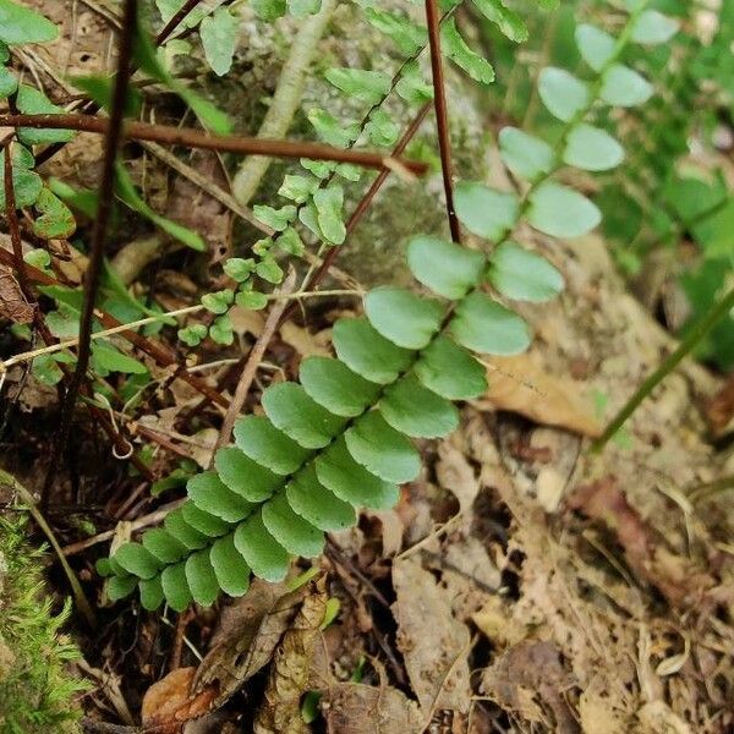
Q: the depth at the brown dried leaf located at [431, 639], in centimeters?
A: 33.0 cm
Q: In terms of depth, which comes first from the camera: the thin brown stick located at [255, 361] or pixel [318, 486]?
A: pixel [318, 486]
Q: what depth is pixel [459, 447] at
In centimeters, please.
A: 38.2 cm
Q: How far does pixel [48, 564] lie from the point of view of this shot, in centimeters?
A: 29.4 cm
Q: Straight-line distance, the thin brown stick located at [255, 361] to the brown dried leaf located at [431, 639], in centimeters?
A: 9.0 cm
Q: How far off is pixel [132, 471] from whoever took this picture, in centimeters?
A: 31.1 cm
